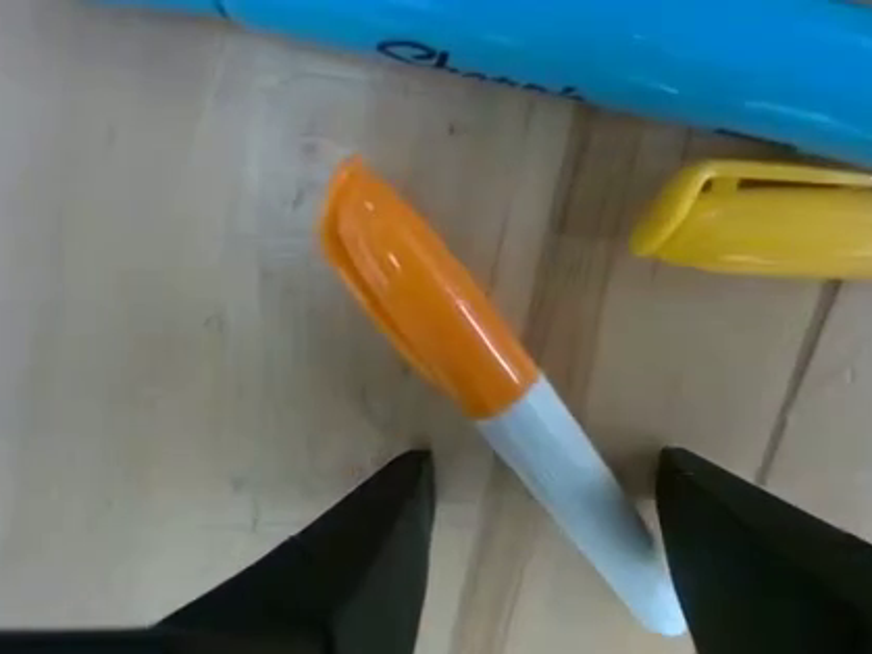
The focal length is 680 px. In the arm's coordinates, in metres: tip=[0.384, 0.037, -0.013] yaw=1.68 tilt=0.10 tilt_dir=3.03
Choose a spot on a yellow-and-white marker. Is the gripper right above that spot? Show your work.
Yellow-and-white marker: pixel (748, 217)
Going straight down, the gripper lands at: (558, 488)
Error right in the image ≈ 0.021 m
Error up in the image ≈ 0.043 m
Image right, in the arm's axes = (cos(yaw), sin(yaw)) = (cos(1.68), sin(1.68)) = (-0.109, 0.994)
Image up, in the arm's axes = (-sin(yaw), cos(yaw)) = (-0.994, -0.109)
Move = error right × image right + error up × image up = 0.021 × (-0.109, 0.994) + 0.043 × (-0.994, -0.109) = (-0.045, 0.016) m
New position = tip + move = (0.384, 0.037) + (-0.045, 0.016) = (0.339, 0.053) m
Length of the move = √((-0.045)² + 0.016²) = 0.048 m
Lined up (within 0.02 m)? 0.048 ≥ 0.02, so no
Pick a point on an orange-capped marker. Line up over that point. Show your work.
Orange-capped marker: pixel (415, 288)
Going straight down, the gripper lands at: (558, 488)
Error right in the image ≈ -0.020 m
Error up in the image ≈ 0.034 m
Image right, in the arm's axes = (cos(yaw), sin(yaw)) = (cos(1.68), sin(1.68)) = (-0.109, 0.994)
Image up, in the arm's axes = (-sin(yaw), cos(yaw)) = (-0.994, -0.109)
Move = error right × image right + error up × image up = -0.020 × (-0.109, 0.994) + 0.034 × (-0.994, -0.109) = (-0.032, -0.024) m
New position = tip + move = (0.384, 0.037) + (-0.032, -0.024) = (0.352, 0.013) m
Length of the move = √((-0.032)² + (-0.024)²) = 0.040 m
Lined up to begin with (within 0.02 m)? 0.040 ≥ 0.02, so no
